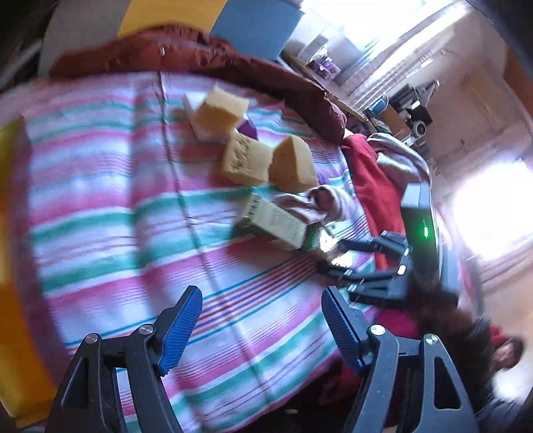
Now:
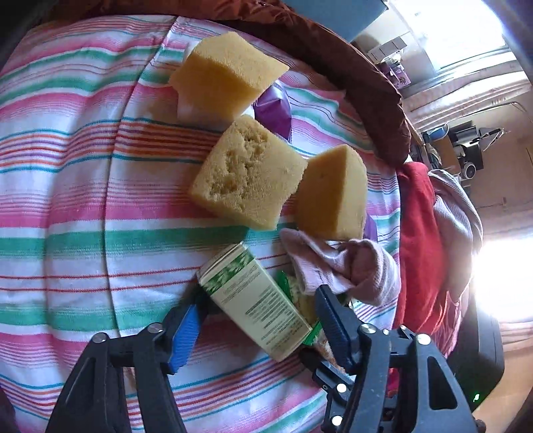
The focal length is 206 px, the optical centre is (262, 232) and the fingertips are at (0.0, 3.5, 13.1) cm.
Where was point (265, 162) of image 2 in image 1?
[252, 151]
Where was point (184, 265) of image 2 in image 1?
[227, 209]
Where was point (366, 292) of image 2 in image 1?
[335, 214]
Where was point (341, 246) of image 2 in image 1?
[309, 194]
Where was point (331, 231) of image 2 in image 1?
[296, 180]
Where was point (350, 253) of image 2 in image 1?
[315, 196]
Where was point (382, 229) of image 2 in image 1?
[339, 185]
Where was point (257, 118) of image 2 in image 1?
[239, 132]
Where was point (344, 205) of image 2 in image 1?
[299, 165]
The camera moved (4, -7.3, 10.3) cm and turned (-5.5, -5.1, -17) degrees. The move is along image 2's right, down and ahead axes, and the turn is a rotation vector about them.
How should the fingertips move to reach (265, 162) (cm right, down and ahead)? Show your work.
Match in image 1: (252, 151)
Lens distortion: too large to triangulate
Depth by eye: about 12.4 cm
Right of the camera: about 0.2 cm
Down from the camera: about -4.4 cm
Offset = (right, down, depth) - fingertips = (0.2, -4.4, 12.4) - (0.0, 3.5, 13.1) = (0.2, -7.9, -0.7) cm
Between the fingers? no
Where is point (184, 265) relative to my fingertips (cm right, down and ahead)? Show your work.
Match in image 1: (227, 209)
Lens distortion: small
With the camera's turn undone = (227, 209) rotated by (5.5, 5.1, 17) degrees = (256, 183)
Shift in y = 183 - 265 = -82 px
Pixels from centre = 183 - 232 = -49 px
Depth = (focal length * move down - pixels from centre * move ahead) / shift = (206 * (-7.3) - (-49) * 10.3) / (-82) = (-1503.8 - (-504.7)) / (-82) = -999.1 / (-82) = 12.2 cm
Right of the camera: about -4.9 cm
Down from the camera: about 2.0 cm
Offset = (right, down, depth) - fingertips = (-4.9, 2.0, 12.2) - (0.0, 3.5, 13.1) = (-4.9, -1.5, -0.9) cm
Between the fingers? maybe
